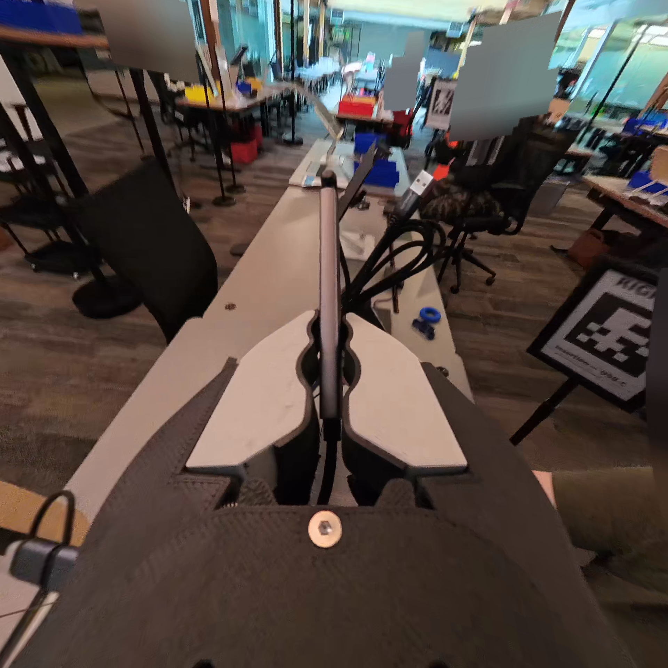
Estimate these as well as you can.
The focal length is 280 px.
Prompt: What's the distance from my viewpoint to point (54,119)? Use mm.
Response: It's 4336 millimetres away.

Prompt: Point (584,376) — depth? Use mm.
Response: It's about 701 millimetres away.

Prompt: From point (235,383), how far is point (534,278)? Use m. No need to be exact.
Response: I get 3.02 metres.

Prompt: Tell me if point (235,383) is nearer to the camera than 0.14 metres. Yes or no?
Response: yes

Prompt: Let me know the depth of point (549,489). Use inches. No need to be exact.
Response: It's 17 inches away.

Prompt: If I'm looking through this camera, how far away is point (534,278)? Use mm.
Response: Roughly 2462 millimetres.

